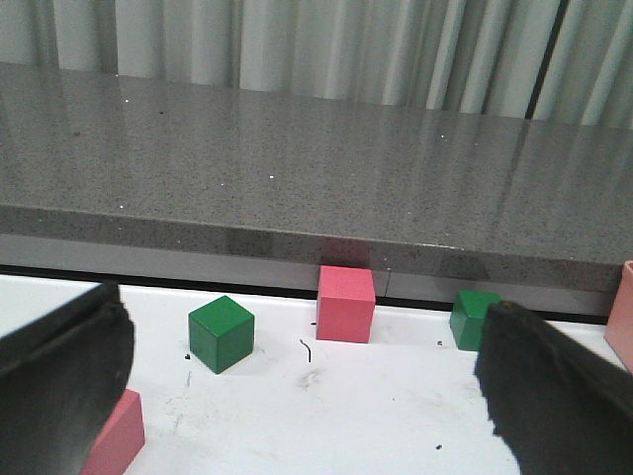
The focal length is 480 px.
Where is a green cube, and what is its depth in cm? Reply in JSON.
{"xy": [221, 326], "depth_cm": 47.5}
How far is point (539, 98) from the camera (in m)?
1.13
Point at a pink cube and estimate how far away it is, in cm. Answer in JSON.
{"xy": [346, 302], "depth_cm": 51.6}
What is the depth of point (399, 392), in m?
0.49
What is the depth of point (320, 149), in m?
0.81
